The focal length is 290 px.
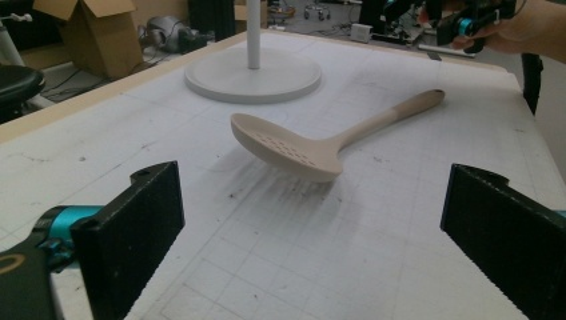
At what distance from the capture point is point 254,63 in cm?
44.0

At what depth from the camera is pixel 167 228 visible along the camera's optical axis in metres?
0.085

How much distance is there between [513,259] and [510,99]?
46.3 cm

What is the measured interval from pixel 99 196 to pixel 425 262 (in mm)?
252

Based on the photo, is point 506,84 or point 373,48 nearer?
point 506,84

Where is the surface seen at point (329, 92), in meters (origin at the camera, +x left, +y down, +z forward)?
(-0.065, -0.096, 0.413)

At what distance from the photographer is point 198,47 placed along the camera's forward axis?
2.378m

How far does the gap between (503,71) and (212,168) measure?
55.8cm

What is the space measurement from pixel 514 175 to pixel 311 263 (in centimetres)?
22.5

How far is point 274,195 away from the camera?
243mm

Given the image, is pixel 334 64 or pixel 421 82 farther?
pixel 334 64

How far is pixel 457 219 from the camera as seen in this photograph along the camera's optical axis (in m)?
0.087

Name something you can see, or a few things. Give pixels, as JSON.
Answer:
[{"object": "spoon", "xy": [294, 148]}]

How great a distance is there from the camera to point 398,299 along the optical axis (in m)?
0.174

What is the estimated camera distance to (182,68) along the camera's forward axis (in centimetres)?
47.0

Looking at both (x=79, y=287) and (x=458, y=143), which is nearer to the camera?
(x=79, y=287)

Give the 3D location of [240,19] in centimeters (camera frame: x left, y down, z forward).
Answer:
(32.7, -108.9, 223.1)

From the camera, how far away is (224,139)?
12.13 inches
